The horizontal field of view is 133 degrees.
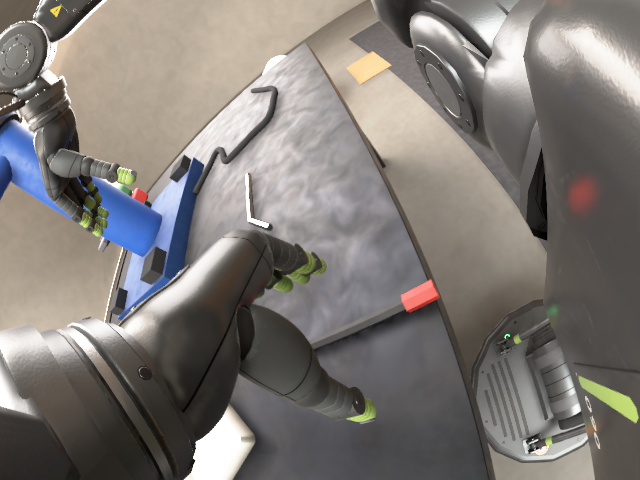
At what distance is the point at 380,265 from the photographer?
368 millimetres

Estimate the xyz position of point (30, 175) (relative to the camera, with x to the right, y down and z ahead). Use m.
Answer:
(-0.890, -0.198, 0.495)

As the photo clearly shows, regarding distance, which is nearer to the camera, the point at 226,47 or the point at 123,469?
the point at 123,469

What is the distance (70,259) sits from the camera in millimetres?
4224

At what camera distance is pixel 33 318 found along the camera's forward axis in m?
3.002

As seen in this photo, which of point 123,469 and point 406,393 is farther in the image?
point 406,393

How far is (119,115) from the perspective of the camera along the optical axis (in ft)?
14.795

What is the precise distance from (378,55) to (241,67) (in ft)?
11.013

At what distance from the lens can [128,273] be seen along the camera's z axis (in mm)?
938

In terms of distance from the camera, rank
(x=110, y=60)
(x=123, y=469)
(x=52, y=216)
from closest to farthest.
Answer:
1. (x=123, y=469)
2. (x=110, y=60)
3. (x=52, y=216)

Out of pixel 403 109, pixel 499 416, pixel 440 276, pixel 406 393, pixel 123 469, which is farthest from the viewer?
pixel 403 109

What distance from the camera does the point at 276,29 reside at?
399.5cm

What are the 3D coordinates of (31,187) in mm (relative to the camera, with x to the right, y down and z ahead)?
(-905, -165, 515)

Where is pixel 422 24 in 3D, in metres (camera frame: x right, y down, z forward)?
(0.048, -0.101, 0.095)

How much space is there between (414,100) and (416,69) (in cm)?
43.0

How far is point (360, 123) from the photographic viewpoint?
1.972 metres

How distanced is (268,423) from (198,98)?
595.9 centimetres

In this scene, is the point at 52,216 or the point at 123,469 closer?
the point at 123,469

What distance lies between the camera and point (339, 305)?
1.243ft

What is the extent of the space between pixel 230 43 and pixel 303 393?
18.549 feet

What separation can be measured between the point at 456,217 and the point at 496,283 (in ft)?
1.246

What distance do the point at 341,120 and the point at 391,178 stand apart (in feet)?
3.421

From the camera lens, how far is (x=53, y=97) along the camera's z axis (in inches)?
6.23
